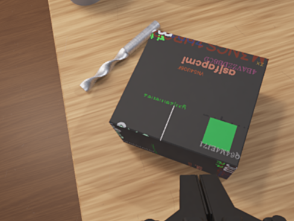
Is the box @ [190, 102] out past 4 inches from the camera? yes
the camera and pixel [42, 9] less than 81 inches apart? yes
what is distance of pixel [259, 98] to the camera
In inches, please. 9.6 inches
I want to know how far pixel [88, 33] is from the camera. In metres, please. 0.301 metres
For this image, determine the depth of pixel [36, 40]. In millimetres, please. 1142 millimetres
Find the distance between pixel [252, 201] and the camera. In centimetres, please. 20.9 centimetres
